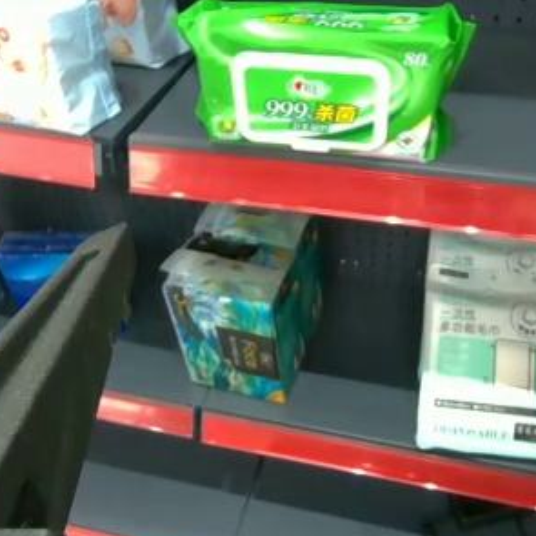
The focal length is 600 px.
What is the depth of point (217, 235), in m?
0.703
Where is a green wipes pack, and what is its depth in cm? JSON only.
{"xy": [324, 95], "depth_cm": 42.6}
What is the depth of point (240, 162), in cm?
47.0
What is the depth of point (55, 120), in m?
0.480
